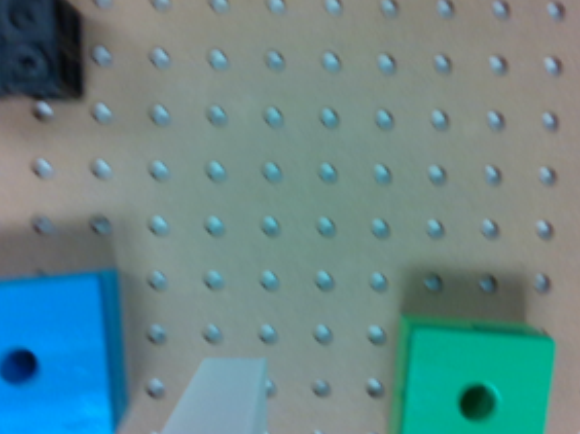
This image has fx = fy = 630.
**how about point [223, 161], is it farther than 60 cm from the camera
(yes/no)**
No

**how about point [449, 81], is it farther than 12 cm from the camera
(yes/no)**
Yes

**how about point [33, 418], is it farther than 10 cm from the camera
(yes/no)**
Yes

**how about point [346, 33], is it farther than 60 cm from the camera
(yes/no)**
No

**how about point [291, 342], is it farther than 20 cm from the camera
(yes/no)**
Yes

**how about point [268, 348], is it farther than 40 cm from the camera
(yes/no)**
No

